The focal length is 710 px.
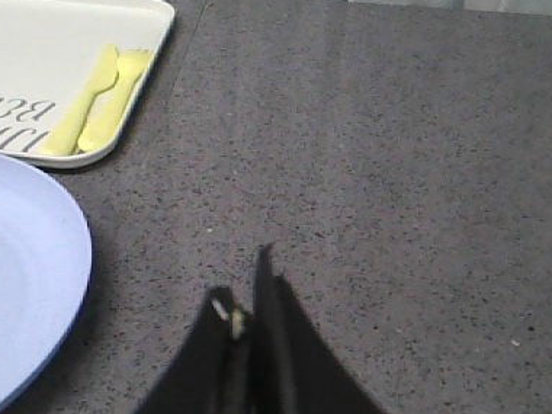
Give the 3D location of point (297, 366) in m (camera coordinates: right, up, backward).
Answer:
(0.002, -0.019, -0.088)

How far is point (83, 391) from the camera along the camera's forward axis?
349 millimetres

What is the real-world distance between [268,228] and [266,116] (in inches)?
4.96

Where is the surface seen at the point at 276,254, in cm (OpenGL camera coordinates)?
(0.0, -2.8, -42.7)

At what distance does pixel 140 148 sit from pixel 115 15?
0.692 feet

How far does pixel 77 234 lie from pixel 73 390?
3.29 inches

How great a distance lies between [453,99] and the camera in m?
0.578

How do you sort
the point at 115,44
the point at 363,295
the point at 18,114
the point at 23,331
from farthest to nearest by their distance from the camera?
the point at 115,44 → the point at 18,114 → the point at 363,295 → the point at 23,331

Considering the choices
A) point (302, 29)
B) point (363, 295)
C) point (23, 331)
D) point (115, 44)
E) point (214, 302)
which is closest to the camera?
point (214, 302)

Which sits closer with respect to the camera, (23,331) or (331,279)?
(23,331)

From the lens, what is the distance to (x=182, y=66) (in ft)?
1.944

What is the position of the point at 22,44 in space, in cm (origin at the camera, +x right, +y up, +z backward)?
(-21.8, 14.0, -59.8)

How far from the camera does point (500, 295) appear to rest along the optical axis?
0.415 meters

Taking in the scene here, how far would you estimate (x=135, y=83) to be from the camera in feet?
1.819

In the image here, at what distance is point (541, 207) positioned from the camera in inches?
18.84

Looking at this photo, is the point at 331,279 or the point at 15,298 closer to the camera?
the point at 15,298

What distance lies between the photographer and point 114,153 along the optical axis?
1.614 feet

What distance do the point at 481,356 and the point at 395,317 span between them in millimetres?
46

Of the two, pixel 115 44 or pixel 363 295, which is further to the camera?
pixel 115 44

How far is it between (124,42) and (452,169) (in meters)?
0.299

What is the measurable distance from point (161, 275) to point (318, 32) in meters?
0.335

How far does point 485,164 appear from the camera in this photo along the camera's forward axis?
510 mm

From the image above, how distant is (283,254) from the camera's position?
427mm
